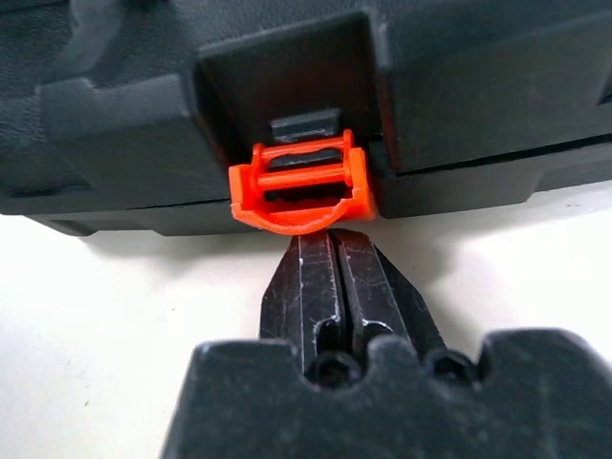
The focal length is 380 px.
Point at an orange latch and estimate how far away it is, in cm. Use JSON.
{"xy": [302, 186], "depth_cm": 7.6}
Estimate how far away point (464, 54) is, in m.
0.057
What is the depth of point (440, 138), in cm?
7.3
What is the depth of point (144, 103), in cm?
6.7
